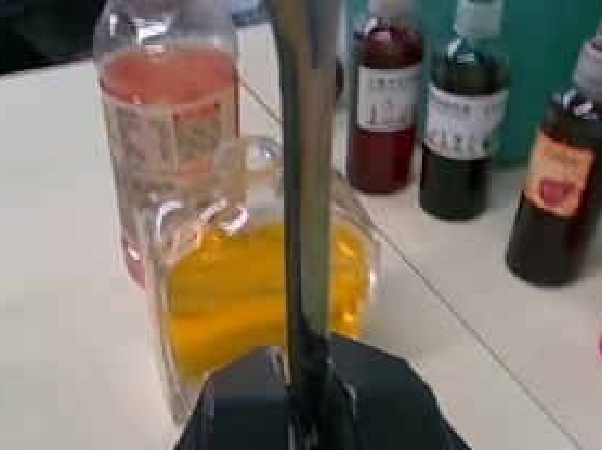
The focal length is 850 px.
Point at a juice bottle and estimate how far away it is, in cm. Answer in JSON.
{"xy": [163, 35], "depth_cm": 34.6}
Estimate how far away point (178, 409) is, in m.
0.35
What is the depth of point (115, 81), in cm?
35.7
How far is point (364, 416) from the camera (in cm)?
7.2
